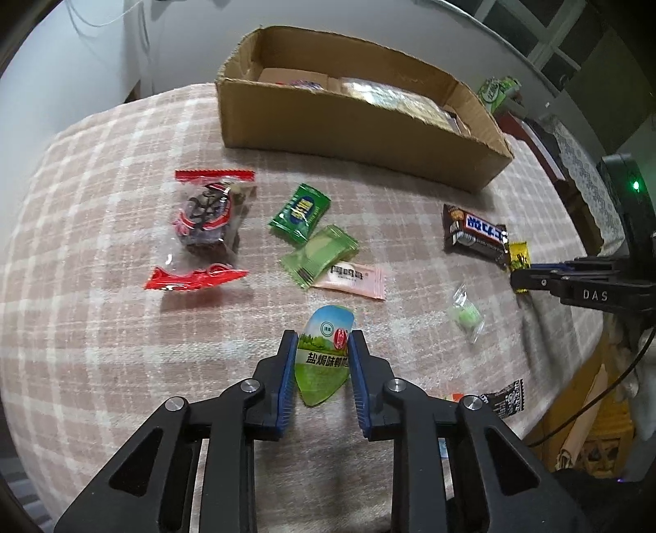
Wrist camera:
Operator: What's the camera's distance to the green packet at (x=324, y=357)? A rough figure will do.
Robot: Looks like 11 cm.
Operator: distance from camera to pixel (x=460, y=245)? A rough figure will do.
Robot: About 19 cm from the camera.
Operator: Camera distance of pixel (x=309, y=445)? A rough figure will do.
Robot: I'd estimate 11 cm.
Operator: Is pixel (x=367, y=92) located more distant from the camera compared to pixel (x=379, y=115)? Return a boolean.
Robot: True
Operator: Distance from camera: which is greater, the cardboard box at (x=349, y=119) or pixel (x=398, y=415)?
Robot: the cardboard box at (x=349, y=119)
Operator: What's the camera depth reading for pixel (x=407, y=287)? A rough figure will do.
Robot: Somewhere near 16 cm.
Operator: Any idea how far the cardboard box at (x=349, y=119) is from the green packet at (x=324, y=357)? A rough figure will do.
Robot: 15 cm or so.
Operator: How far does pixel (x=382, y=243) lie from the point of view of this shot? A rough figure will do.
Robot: Depth: 17 cm.
